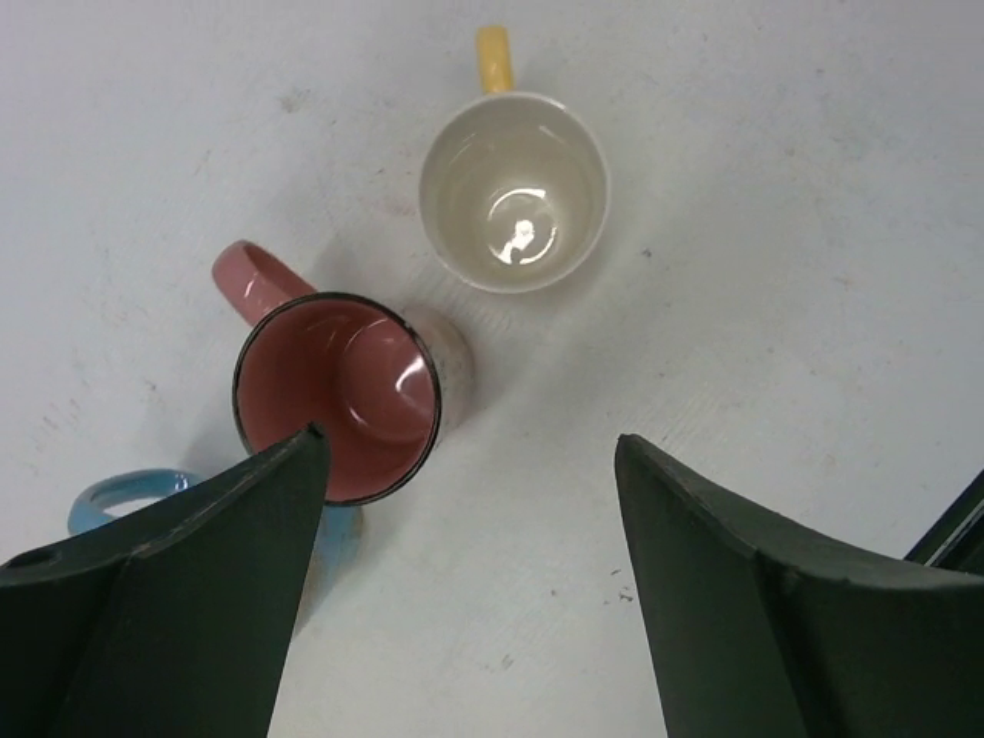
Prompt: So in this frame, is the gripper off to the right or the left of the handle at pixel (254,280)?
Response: right

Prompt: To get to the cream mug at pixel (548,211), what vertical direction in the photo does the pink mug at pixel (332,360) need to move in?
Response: up

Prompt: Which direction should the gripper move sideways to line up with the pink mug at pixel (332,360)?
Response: left

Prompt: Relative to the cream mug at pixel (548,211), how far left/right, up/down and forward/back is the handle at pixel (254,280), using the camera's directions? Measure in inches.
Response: left 5.1 inches, then down 2.1 inches, then back 3.5 inches

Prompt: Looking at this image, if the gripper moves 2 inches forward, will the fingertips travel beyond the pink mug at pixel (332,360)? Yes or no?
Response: no

